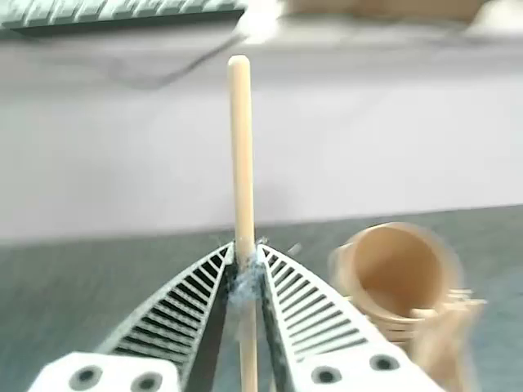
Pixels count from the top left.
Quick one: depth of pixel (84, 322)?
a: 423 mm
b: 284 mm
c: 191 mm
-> a
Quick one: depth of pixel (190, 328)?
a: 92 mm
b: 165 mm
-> a
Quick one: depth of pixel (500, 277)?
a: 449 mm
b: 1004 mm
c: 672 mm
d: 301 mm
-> a
